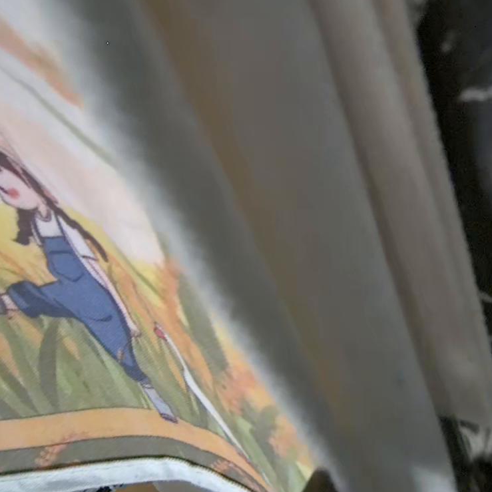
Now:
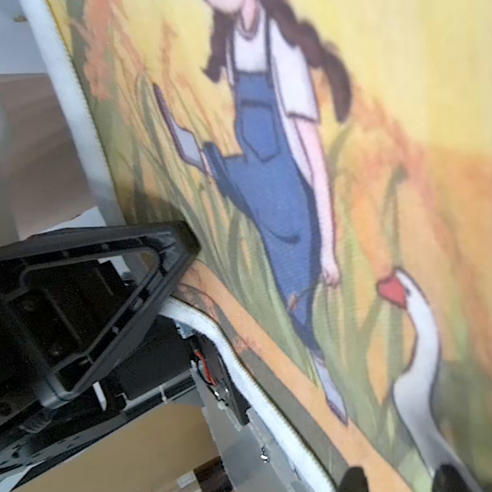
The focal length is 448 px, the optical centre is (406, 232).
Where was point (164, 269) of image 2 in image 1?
hidden
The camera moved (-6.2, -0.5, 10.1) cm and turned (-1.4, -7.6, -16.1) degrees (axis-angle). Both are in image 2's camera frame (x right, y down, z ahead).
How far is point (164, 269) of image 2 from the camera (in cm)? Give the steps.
Same point in image 1: hidden, so can't triangulate
Depth by eye ~ 18.7 cm
